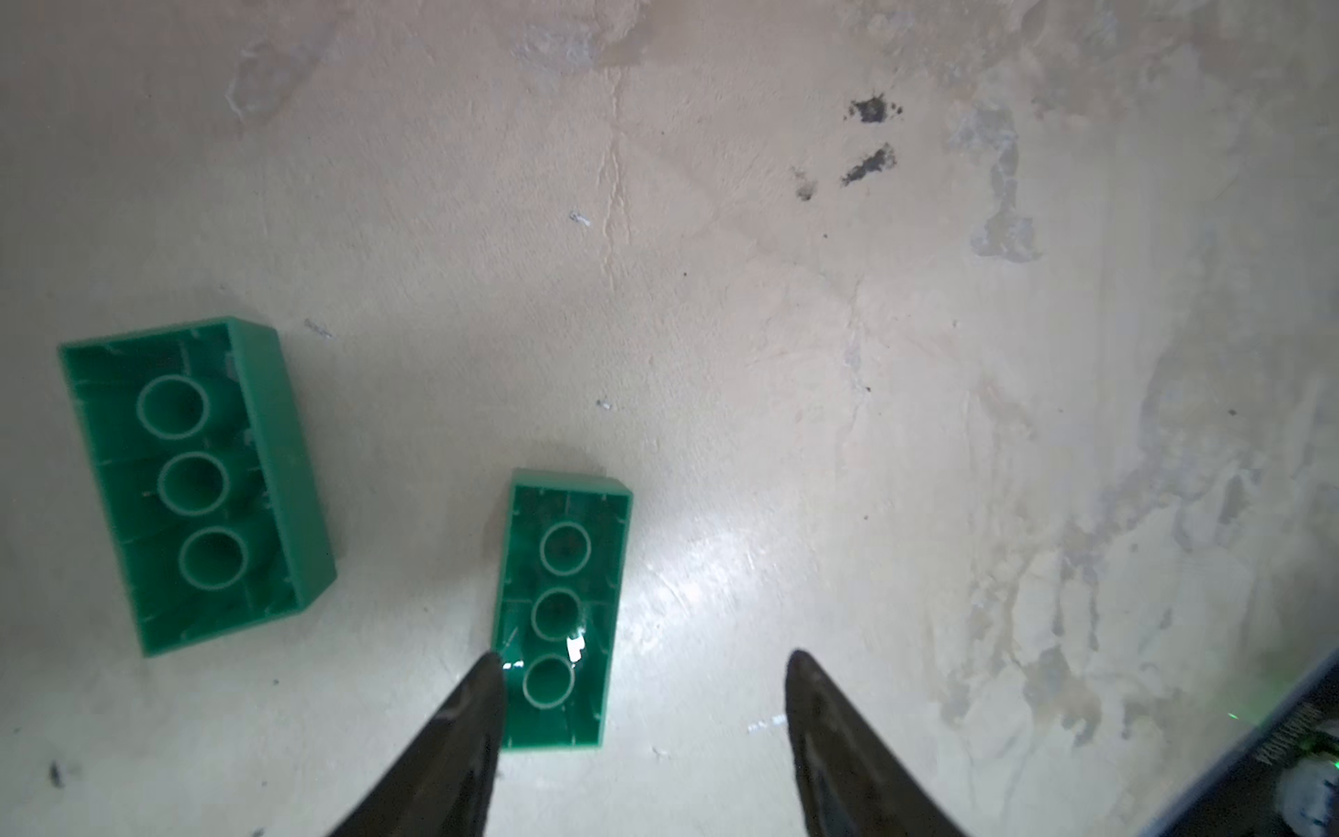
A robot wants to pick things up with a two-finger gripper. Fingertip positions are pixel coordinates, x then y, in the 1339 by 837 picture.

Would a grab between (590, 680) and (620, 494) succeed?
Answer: No

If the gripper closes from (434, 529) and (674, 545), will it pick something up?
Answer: Yes

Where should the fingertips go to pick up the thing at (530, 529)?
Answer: [[457, 581], [644, 590]]

